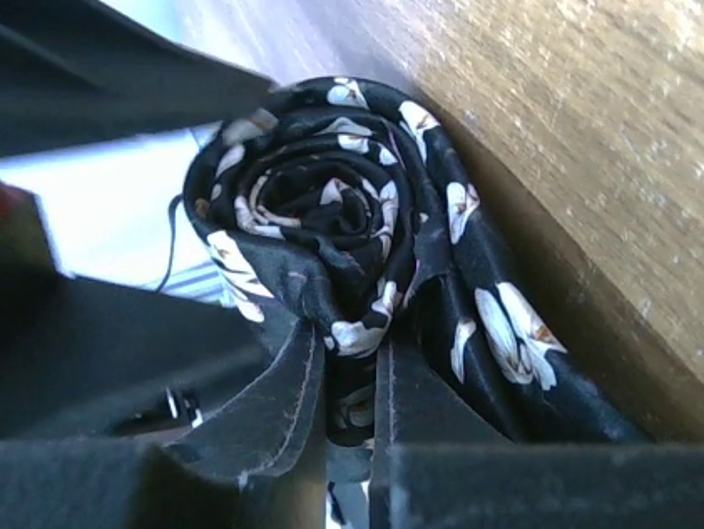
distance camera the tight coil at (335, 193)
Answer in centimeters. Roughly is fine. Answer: The camera depth at the tight coil at (335, 193) is 14 cm.
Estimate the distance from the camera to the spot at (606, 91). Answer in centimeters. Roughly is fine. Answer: The spot at (606, 91) is at a depth of 9 cm.
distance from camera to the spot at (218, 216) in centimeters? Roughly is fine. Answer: From the viewpoint of this photo, the spot at (218, 216) is 14 cm away.
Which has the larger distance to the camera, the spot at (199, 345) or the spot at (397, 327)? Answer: From the camera's viewpoint, the farther of the spot at (199, 345) and the spot at (397, 327) is the spot at (199, 345).
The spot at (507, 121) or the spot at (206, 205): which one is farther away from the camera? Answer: When the spot at (507, 121) and the spot at (206, 205) are compared by camera distance, the farther is the spot at (206, 205).
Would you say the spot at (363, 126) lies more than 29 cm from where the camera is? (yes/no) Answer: No
